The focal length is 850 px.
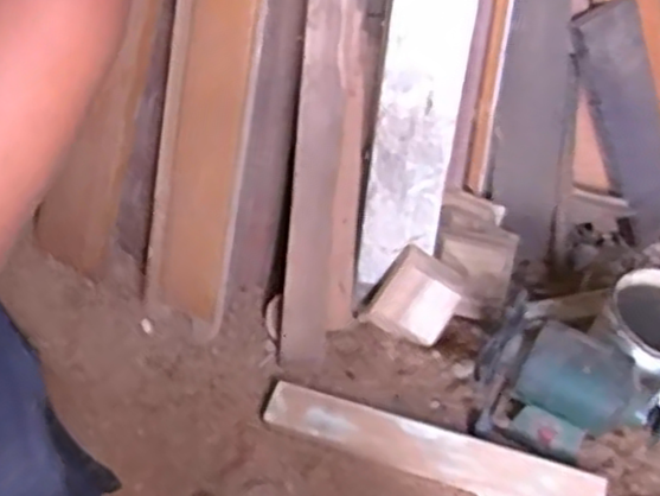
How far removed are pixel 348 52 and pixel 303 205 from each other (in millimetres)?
245

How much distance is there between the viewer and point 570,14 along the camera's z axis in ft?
4.77

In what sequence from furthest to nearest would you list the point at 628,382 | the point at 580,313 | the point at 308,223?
1. the point at 580,313
2. the point at 308,223
3. the point at 628,382

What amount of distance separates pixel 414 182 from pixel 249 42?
340mm

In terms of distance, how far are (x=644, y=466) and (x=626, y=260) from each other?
1.423 ft

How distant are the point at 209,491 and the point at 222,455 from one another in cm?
5.6

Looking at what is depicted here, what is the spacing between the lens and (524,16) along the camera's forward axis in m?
1.49

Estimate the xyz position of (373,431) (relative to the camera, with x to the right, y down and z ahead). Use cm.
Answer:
(6.6, 27.6, 130.2)

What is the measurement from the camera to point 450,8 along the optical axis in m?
1.21

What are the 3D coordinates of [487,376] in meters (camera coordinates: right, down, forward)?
(0.247, 0.201, 1.351)

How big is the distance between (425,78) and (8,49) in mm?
940

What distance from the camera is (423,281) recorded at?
55.46 inches

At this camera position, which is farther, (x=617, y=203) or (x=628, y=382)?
(x=617, y=203)

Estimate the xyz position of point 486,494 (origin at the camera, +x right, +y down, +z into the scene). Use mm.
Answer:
(228, 358, 1261)

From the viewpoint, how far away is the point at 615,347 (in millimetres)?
1262

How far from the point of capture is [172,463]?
1295mm

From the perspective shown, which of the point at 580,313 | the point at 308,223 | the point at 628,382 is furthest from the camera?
the point at 580,313

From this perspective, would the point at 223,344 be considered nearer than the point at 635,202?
Yes

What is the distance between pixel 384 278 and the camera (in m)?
1.44

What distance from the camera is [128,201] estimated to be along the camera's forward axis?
4.868 feet

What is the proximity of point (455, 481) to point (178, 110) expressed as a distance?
70.1 cm

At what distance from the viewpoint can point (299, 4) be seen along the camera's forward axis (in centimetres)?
126.4

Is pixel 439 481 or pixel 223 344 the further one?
pixel 223 344
